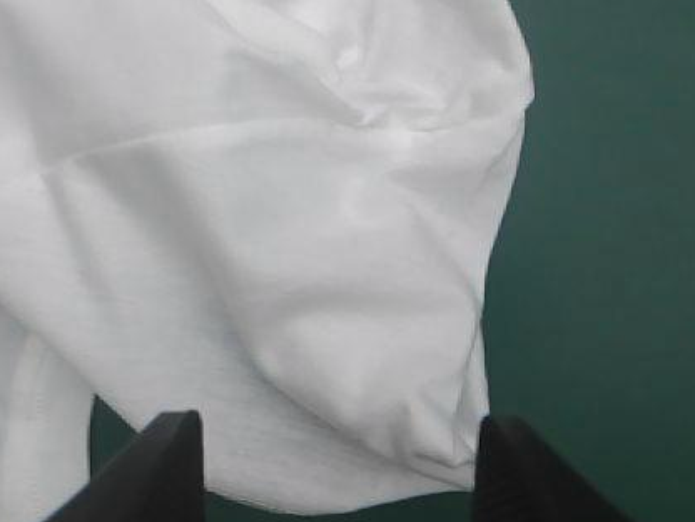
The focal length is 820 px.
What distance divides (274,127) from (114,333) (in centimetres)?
8.0

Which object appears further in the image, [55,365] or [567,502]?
[55,365]

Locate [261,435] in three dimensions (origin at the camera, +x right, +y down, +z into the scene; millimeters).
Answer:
(-26, 54, 253)

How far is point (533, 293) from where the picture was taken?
0.26 meters

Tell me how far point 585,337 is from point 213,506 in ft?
0.43

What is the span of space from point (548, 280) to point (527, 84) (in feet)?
0.20

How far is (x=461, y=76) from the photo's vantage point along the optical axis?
252 mm

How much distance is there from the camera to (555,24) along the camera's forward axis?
252mm

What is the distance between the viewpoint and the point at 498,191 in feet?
0.83

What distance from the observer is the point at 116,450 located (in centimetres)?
26.8

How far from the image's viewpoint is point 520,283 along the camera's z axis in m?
0.26

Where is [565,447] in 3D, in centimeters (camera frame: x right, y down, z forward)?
(6.8, 5.8, 26.1)

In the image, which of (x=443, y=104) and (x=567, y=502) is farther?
(x=443, y=104)

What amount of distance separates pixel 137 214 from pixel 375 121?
0.251 feet

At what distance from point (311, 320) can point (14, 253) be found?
0.313 feet

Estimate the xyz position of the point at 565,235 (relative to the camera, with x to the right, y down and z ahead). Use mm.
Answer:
(67, -8, 256)

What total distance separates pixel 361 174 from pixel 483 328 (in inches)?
2.51

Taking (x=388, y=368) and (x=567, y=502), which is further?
(x=388, y=368)

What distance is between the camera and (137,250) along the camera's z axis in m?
0.25

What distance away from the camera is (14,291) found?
0.25m

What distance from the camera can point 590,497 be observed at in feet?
0.31
